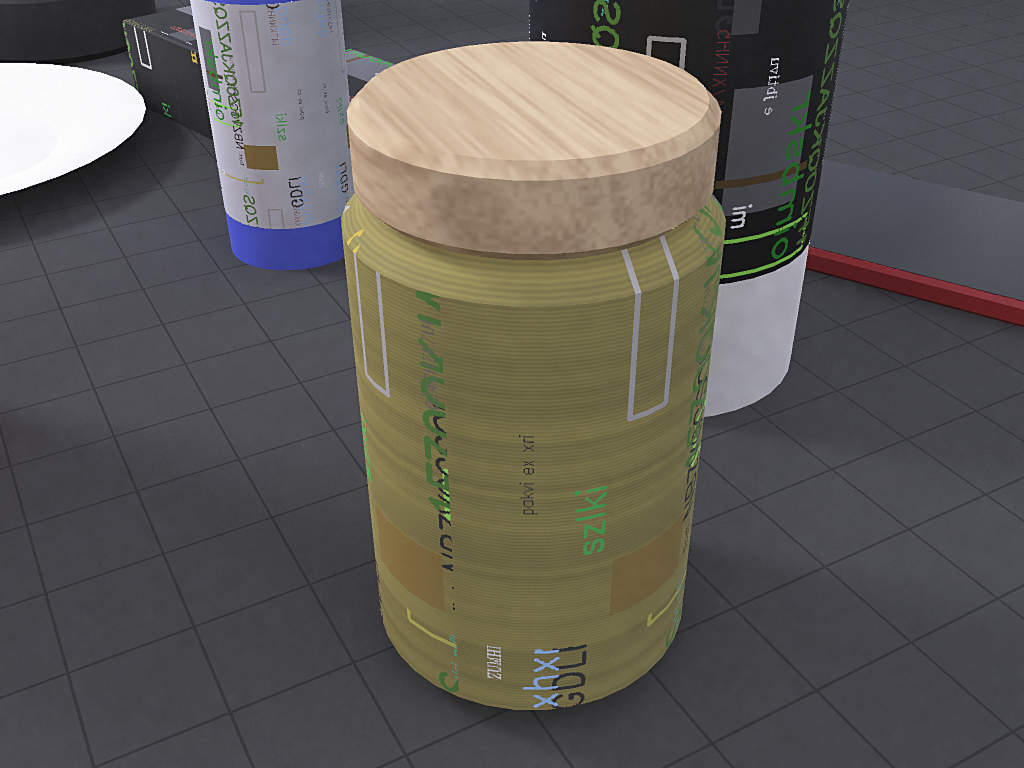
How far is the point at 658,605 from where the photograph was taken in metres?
0.201

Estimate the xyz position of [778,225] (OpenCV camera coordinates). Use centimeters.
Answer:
(6.5, -3.8, 26.4)

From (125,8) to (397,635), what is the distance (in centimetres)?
44.4

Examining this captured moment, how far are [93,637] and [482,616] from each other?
9.0 cm

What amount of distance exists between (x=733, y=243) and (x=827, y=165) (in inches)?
6.62

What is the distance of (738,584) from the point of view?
0.778ft

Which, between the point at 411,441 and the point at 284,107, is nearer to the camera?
the point at 411,441

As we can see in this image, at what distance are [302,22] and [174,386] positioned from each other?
0.112m

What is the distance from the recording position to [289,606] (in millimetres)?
232

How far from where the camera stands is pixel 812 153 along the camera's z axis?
0.859 ft

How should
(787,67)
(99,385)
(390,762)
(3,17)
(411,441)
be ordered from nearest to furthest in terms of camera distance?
1. (411,441)
2. (390,762)
3. (787,67)
4. (99,385)
5. (3,17)

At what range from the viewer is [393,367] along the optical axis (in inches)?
6.70

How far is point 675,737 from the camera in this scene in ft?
0.669

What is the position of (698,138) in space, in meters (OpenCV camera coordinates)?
(0.027, -0.035, 0.156)

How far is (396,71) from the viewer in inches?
6.99

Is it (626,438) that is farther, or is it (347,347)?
(347,347)

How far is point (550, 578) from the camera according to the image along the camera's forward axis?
0.601 ft
